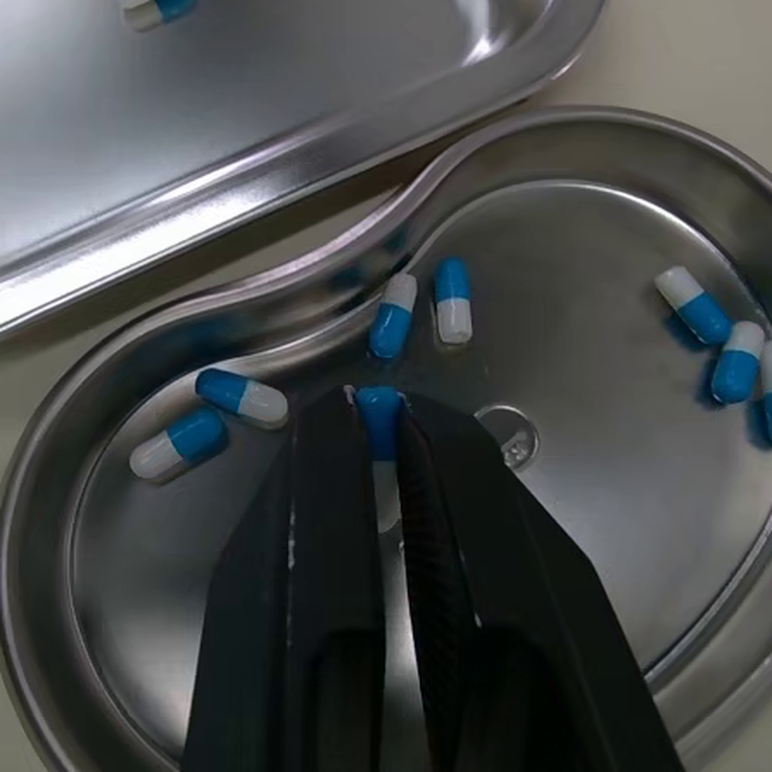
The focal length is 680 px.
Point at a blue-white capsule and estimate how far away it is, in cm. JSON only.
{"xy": [681, 289], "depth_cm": 15.0}
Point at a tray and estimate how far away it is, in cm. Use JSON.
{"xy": [59, 151], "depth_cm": 17.1}
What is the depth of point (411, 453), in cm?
8.8
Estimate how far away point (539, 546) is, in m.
0.07
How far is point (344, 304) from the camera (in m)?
0.15
